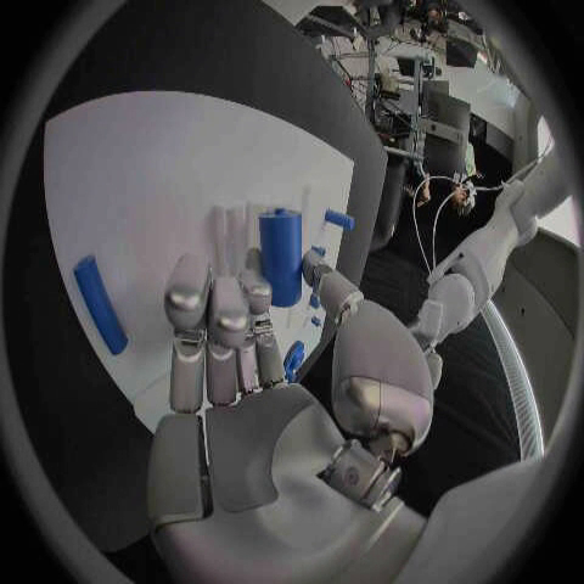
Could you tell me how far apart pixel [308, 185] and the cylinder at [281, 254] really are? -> 4 in.
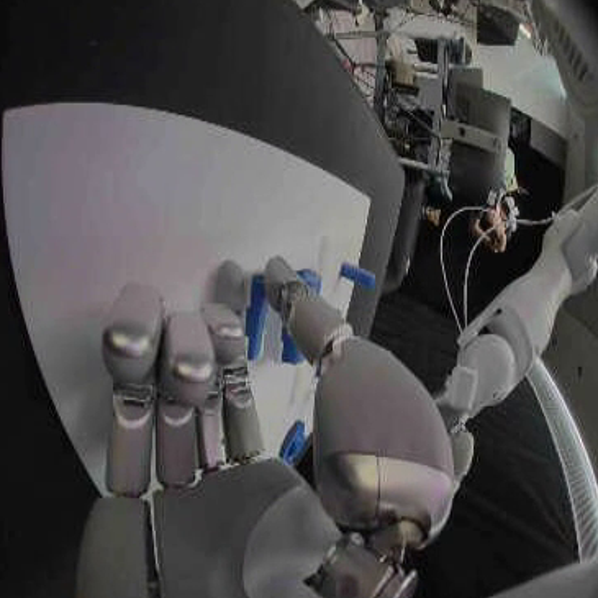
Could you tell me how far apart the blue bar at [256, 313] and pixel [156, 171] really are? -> 4 in.
